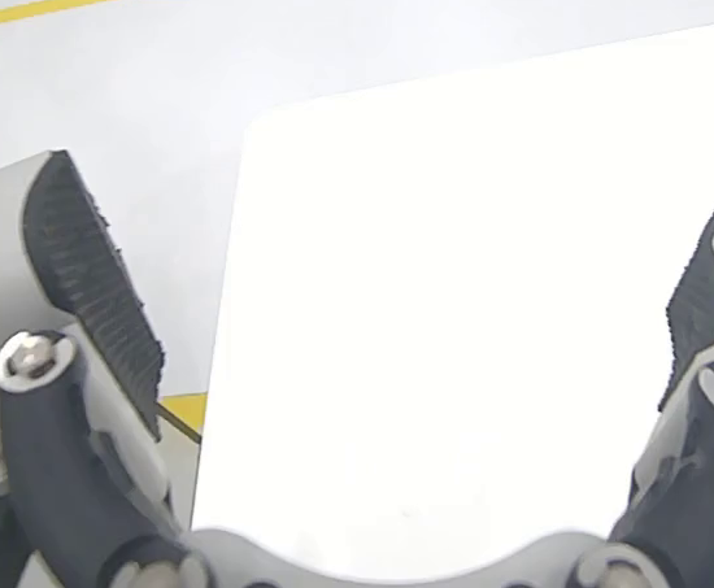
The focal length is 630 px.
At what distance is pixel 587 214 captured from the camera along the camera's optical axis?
14.66 inches

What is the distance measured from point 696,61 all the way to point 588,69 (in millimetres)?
76

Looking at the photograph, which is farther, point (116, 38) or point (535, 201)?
point (116, 38)

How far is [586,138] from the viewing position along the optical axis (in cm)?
40.1

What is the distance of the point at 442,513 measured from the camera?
0.307 meters

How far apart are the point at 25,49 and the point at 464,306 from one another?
2061 millimetres

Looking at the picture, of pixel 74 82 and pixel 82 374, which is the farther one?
pixel 74 82

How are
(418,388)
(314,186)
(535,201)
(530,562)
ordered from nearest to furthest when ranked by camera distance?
(530,562) → (418,388) → (535,201) → (314,186)

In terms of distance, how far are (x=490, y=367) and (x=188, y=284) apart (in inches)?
40.00

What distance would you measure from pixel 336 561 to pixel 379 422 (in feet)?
0.218

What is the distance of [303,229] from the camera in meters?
0.412

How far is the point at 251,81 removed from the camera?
61.04 inches

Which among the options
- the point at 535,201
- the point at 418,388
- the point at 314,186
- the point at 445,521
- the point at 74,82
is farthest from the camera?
the point at 74,82

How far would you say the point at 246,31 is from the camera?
65.92 inches

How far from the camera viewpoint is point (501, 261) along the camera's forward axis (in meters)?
0.369

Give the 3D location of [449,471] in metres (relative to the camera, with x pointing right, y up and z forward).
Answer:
(0.045, -0.085, 0.316)

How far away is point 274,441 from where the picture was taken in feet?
1.123

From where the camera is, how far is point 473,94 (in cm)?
44.3

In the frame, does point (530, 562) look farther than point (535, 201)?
No

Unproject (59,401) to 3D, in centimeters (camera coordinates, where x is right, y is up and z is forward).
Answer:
(-3.7, -1.3, 8.2)

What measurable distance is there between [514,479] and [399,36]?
140.2cm

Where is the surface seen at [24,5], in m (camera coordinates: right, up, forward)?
(-1.170, 0.990, 2.058)

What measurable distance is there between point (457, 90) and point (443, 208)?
0.112 meters
